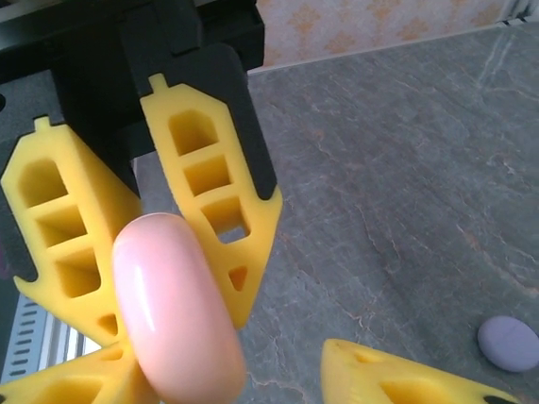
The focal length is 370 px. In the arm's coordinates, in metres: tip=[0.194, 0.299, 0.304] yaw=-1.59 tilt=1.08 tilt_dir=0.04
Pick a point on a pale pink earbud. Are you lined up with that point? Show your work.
Pale pink earbud: pixel (183, 336)
Going straight down, the gripper lands at: (242, 356)
Error right in the picture ≈ -0.010 m
Error up in the picture ≈ -0.002 m
Picture right, in the arm's axes = (cos(yaw), sin(yaw)) = (cos(-1.59), sin(-1.59)) = (-0.019, -1.000)
Picture up, in the arm's axes = (-sin(yaw), cos(yaw)) = (1.000, -0.019)
Move = error right * picture right + error up * picture up = -0.010 * (-0.019, -1.000) + (-0.002) * (1.000, -0.019) = (-0.002, 0.010) m
Target = tip + move = (0.194, 0.299) + (-0.002, 0.010) = (0.192, 0.309) m
Distance to move = sqrt((-0.002)^2 + 0.010^2) = 0.010 m
Lined up (within 0.02 m)? 0.010 < 0.02, so yes
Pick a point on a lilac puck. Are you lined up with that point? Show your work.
Lilac puck: pixel (508, 343)
Going straight down, the gripper lands at: (242, 356)
Error right in the picture ≈ 0.217 m
Error up in the picture ≈ 0.076 m
Picture right, in the arm's axes = (cos(yaw), sin(yaw)) = (cos(-1.59), sin(-1.59)) = (-0.019, -1.000)
Picture up, in the arm's axes = (-sin(yaw), cos(yaw)) = (1.000, -0.019)
Move = error right * picture right + error up * picture up = 0.217 * (-0.019, -1.000) + 0.076 * (1.000, -0.019) = (0.072, -0.218) m
Target = tip + move = (0.194, 0.299) + (0.072, -0.218) = (0.266, 0.081) m
Distance to move = sqrt(0.072^2 + (-0.218)^2) = 0.230 m
Lined up (within 0.02 m)? 0.230 >= 0.02, so no
